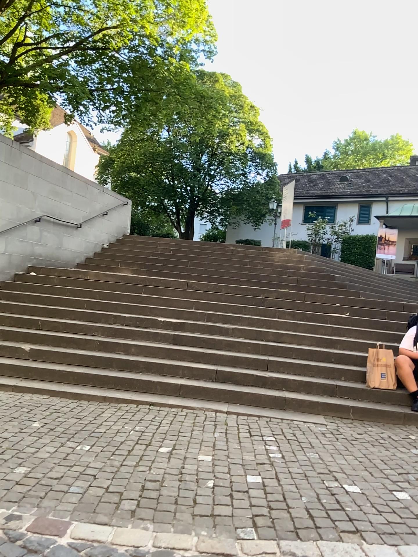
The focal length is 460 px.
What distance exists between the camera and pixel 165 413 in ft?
15.0

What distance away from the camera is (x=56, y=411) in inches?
171

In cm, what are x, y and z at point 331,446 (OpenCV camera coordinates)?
(105, 148, 394)

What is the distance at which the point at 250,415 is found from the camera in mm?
4676

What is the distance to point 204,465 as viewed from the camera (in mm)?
3340

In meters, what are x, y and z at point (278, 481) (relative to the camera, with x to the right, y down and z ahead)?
(0.48, 1.43, 3.18)

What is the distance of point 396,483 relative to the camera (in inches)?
129

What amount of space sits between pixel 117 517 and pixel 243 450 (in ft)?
4.51

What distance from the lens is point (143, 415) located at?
4445mm

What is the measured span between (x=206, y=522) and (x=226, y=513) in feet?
0.51

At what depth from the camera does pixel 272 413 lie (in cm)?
480

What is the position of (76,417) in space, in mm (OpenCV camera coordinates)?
(-1202, 1324, 4211)

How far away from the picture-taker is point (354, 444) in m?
4.05

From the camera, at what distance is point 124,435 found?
3846mm
